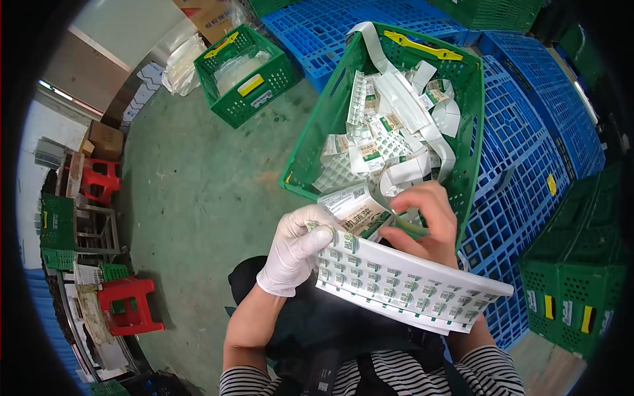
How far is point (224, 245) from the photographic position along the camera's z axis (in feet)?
2.612

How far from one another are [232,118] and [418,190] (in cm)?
88.3

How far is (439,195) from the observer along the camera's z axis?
19.2 centimetres

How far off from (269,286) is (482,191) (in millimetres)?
653

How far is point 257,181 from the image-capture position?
0.811 meters

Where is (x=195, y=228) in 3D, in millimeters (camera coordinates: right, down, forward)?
(-646, 141, 838)

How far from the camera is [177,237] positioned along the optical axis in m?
0.850

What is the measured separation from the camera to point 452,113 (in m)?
0.528

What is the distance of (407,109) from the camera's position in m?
0.533

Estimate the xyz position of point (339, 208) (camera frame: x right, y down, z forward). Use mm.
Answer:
(13, 9, 201)

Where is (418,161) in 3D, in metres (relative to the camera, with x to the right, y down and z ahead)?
(0.246, -0.102, 0.495)

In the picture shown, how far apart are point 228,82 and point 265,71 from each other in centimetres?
39.5

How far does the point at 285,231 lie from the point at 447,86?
69.0cm

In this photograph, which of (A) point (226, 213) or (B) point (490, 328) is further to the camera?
(A) point (226, 213)

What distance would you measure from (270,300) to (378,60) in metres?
0.758

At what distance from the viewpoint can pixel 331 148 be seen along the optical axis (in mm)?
551

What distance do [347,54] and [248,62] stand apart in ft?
2.607

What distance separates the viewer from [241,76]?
898 mm

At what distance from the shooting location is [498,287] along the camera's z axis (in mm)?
107
